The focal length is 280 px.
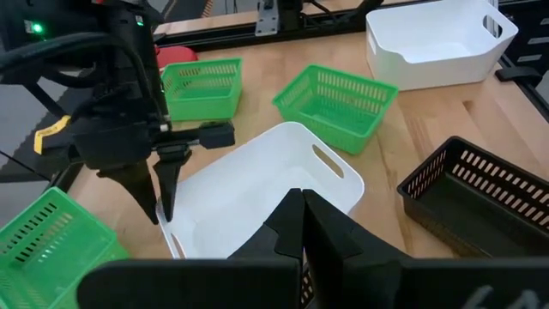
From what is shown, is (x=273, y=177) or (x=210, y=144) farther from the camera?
(x=273, y=177)

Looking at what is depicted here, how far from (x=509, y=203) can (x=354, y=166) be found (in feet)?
0.588

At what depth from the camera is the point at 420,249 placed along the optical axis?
31.0cm

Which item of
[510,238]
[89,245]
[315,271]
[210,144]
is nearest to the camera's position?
[315,271]

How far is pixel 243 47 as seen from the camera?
644mm

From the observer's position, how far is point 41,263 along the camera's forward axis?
36.6 centimetres

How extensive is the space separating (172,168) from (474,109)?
44.3cm

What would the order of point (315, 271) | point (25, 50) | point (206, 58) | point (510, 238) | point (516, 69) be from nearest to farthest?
1. point (315, 271)
2. point (25, 50)
3. point (510, 238)
4. point (516, 69)
5. point (206, 58)

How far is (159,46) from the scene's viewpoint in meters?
0.676

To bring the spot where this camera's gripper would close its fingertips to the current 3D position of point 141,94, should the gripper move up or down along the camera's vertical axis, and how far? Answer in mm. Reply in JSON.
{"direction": "up", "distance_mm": 71}

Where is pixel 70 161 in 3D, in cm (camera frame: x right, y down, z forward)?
(-18.7, 0.4, 25.0)

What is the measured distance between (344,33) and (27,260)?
2.231ft

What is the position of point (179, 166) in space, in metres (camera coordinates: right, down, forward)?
(-0.095, 0.008, 0.271)

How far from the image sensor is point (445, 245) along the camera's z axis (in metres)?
0.308

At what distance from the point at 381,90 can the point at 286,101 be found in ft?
0.467

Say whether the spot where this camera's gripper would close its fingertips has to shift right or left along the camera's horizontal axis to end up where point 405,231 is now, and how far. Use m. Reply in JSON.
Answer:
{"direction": "right", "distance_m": 0.141}

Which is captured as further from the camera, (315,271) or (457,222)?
(457,222)

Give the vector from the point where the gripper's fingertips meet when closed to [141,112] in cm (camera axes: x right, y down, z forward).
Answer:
(-11.8, -5.5, 11.2)

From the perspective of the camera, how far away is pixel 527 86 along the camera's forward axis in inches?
17.34

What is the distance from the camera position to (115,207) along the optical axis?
0.410 m

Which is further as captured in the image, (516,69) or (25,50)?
(516,69)

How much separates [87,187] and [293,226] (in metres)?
0.481

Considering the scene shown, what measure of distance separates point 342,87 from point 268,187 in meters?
0.209

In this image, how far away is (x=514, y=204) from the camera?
31.3 cm

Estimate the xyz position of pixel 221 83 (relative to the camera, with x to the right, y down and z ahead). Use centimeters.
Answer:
(-10.8, -14.5, 54.7)

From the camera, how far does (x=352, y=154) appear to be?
0.400 m

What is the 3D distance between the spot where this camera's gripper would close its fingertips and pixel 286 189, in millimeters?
267
